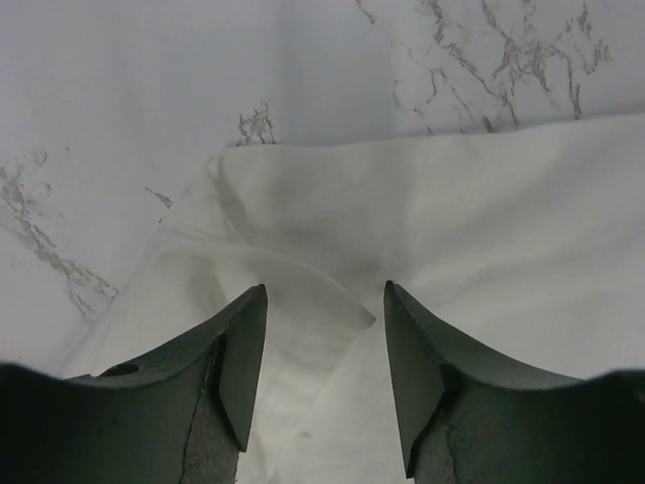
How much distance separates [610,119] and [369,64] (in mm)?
84

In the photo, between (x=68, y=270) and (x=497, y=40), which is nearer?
(x=497, y=40)

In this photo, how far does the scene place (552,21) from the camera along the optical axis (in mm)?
126

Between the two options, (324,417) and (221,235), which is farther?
(324,417)

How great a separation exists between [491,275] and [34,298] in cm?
19.2

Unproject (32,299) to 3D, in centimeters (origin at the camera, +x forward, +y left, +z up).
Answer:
(17.3, 12.6, -2.5)

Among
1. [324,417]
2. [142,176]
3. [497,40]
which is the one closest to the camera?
[497,40]

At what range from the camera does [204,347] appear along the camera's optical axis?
86 mm

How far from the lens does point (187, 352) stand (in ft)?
0.274

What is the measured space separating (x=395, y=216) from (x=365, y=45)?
6.0 centimetres

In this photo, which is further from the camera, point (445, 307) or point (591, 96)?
point (445, 307)

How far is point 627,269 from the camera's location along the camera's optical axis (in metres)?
0.146

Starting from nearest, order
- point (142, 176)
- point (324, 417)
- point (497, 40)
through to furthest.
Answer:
1. point (497, 40)
2. point (142, 176)
3. point (324, 417)

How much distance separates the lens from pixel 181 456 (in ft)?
0.217

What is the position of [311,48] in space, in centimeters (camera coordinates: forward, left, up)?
(13.4, 0.4, 6.6)

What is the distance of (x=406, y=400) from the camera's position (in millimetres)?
105

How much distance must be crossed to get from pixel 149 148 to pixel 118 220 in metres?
0.033

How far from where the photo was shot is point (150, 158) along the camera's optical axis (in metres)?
0.150

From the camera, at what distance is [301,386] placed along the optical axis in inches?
6.83

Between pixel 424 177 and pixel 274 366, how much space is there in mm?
99

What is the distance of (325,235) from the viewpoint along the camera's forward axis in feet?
0.502

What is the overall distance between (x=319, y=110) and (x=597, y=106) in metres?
0.094

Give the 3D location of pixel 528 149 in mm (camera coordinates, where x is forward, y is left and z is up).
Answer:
(138, -72, 32)
